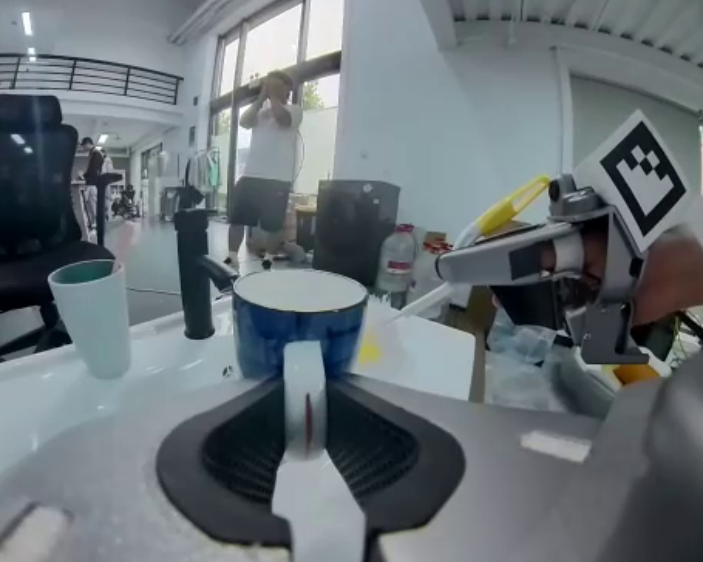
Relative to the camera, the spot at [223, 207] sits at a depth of 4.06 metres.
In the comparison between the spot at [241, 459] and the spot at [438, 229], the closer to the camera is the spot at [241, 459].
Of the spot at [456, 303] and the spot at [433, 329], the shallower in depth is the spot at [433, 329].
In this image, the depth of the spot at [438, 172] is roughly 2.07 metres.
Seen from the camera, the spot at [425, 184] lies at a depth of 2.16 metres.
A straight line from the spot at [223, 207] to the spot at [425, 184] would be 3.85 metres long.
